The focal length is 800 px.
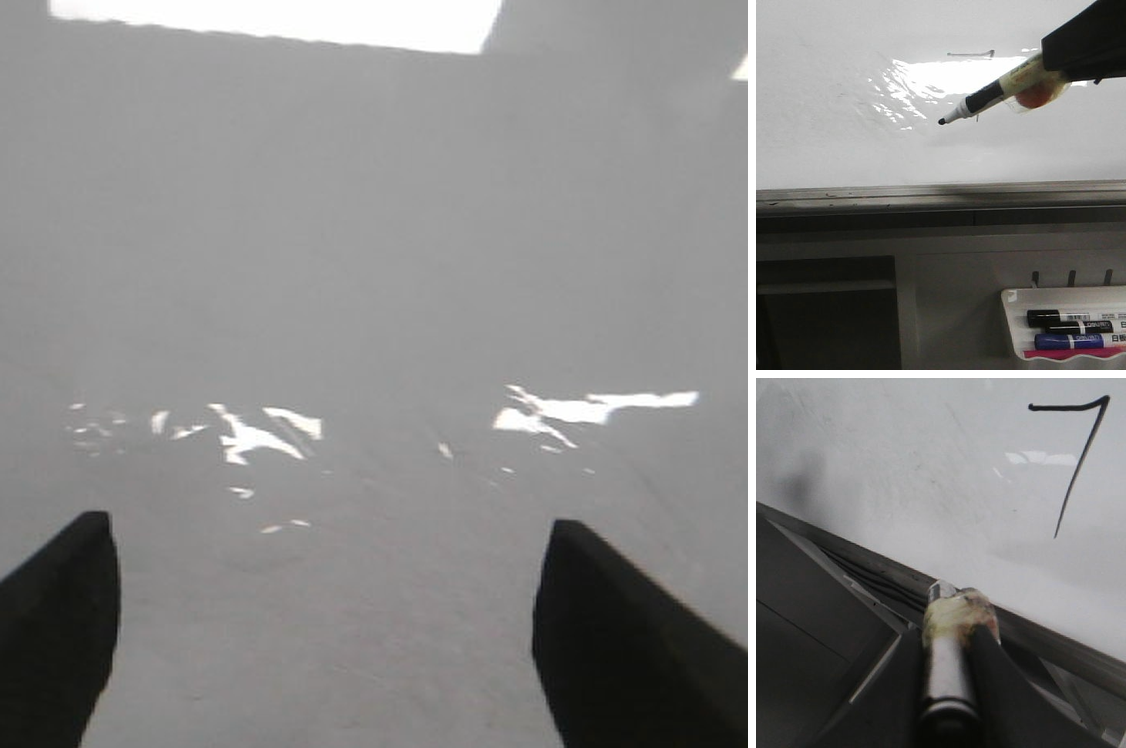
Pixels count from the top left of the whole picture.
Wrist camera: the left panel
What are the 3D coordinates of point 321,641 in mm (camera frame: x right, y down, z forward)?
(-15, 78, 239)

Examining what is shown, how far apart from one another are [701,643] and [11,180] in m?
0.187

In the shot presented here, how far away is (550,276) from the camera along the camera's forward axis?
264 mm

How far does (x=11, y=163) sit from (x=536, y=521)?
189mm

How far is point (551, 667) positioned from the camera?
0.368ft

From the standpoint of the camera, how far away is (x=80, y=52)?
20.6cm

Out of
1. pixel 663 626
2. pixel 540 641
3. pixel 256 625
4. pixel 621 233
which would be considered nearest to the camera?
pixel 663 626

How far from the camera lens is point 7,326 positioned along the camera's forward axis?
201 mm

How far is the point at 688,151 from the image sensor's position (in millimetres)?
284

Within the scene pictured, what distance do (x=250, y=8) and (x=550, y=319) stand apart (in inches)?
5.21

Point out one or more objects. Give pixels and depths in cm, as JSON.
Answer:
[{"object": "whiteboard", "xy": [336, 230], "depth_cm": 23.4}]

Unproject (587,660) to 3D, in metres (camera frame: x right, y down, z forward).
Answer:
(0.026, 0.035, 0.101)

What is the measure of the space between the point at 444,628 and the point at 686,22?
0.220 metres

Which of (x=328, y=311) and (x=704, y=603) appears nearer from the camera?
(x=328, y=311)

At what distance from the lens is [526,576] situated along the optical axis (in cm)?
26.6

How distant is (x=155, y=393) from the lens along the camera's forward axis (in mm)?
216

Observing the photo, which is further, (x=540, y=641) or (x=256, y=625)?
(x=256, y=625)

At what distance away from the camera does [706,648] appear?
8.5 centimetres
